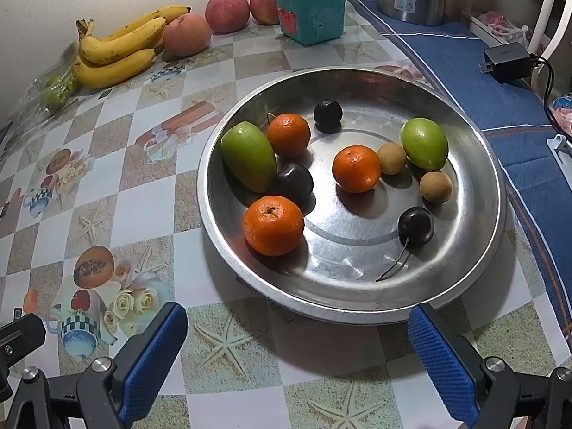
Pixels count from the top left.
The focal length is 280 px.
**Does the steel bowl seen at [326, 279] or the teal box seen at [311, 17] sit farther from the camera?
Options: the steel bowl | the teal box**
the teal box

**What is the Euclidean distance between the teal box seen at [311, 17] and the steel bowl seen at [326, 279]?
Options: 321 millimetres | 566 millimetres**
321 millimetres

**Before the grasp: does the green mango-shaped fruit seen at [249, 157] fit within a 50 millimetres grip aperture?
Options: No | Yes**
Yes

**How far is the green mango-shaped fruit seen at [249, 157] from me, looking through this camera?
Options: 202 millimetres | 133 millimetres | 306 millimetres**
202 millimetres

